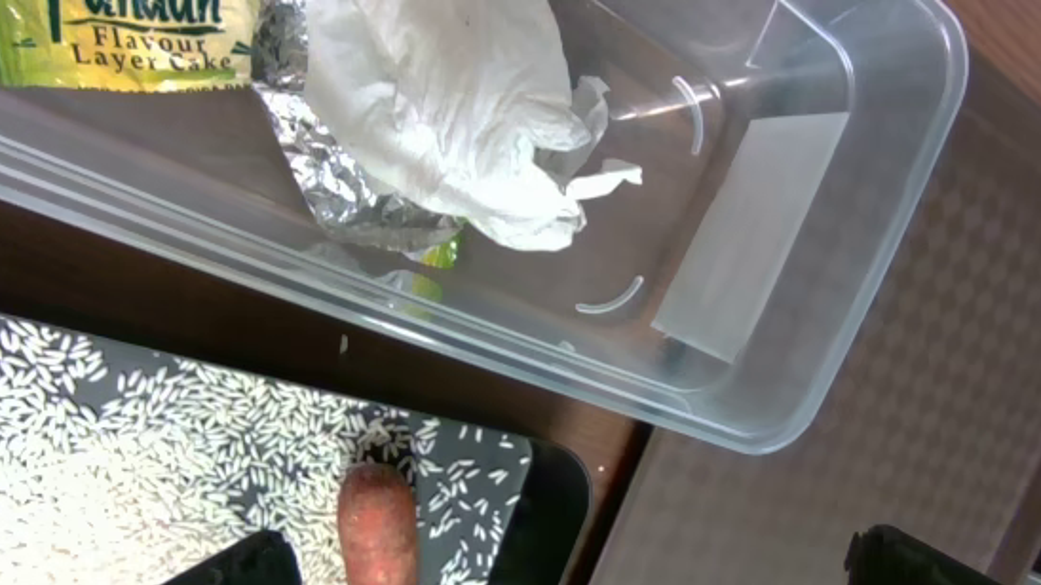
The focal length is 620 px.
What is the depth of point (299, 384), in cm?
21.8
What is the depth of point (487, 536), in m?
0.258
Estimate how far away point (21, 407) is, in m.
0.190
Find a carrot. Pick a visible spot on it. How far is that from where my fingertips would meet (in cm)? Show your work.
Where the fingertips would meet: at (562, 561), depth ≈ 9.5 cm
Carrot: at (377, 506), depth ≈ 21.1 cm
Ahead = object depth − fingertip depth = 21.1 − 9.5 = 11.6 cm
Right of the fingertips ≈ -6.5 cm
Down from the fingertips ≈ 2.2 cm
Straight-line distance = √(ahead² + right² + down²) = √(11.6² + (-6.5)² + 2.2²) = 13.5 cm
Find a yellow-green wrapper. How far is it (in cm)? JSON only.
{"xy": [132, 46], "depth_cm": 17.1}
